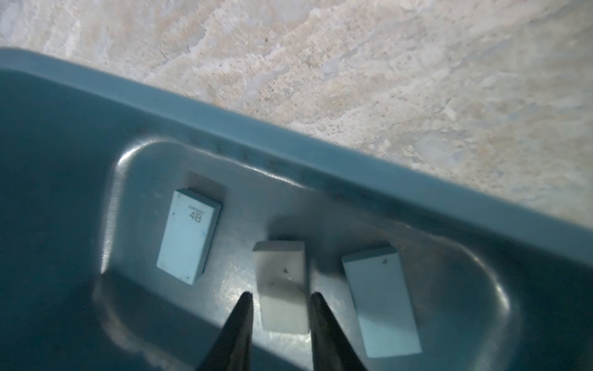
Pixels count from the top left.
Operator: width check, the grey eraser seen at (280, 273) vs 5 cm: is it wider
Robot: No
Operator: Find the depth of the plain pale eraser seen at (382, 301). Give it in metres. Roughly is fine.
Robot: Around 0.09 m
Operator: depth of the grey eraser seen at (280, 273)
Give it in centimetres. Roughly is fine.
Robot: Around 10 cm
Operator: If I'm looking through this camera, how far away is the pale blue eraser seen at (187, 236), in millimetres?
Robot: Around 110 mm
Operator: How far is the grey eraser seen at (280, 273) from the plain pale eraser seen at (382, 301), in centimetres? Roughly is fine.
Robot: Around 5 cm
